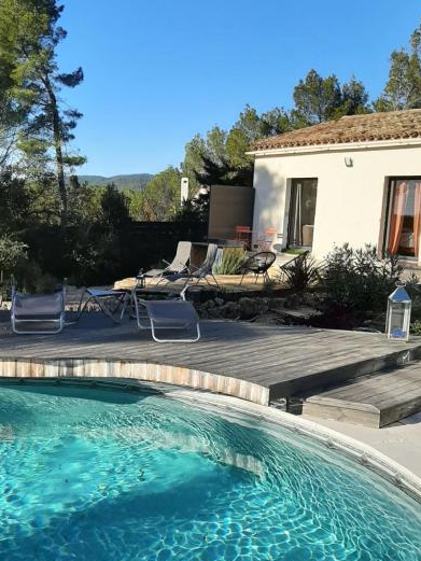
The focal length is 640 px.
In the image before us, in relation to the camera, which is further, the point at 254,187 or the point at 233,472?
the point at 254,187

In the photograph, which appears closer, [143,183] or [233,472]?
[233,472]

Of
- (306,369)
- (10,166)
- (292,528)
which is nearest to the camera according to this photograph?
(292,528)

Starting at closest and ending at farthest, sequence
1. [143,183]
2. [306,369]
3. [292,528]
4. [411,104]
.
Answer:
[292,528], [306,369], [411,104], [143,183]

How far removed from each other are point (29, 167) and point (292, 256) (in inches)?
474

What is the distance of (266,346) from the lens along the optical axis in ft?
27.1

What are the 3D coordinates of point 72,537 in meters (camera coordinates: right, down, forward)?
(-1.00, 1.86, 4.54)

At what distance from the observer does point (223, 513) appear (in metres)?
4.99

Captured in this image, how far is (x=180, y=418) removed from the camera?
22.3 feet

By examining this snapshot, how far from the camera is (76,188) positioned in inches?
901

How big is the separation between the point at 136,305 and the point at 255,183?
9802 millimetres

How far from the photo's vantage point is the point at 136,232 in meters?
19.4

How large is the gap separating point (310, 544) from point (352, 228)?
465 inches

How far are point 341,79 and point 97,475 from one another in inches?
1243

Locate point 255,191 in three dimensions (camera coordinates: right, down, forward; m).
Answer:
(1.26, -2.51, 18.26)

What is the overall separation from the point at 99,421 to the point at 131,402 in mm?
559

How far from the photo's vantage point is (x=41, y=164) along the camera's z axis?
25.0 metres

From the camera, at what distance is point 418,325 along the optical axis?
9.75 metres

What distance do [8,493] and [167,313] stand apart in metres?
3.71

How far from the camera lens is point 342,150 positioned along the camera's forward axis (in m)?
15.8

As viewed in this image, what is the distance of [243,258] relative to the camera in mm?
15111

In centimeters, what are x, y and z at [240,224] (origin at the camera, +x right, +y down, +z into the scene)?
(85, -160, 1849)

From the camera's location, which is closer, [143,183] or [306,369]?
[306,369]
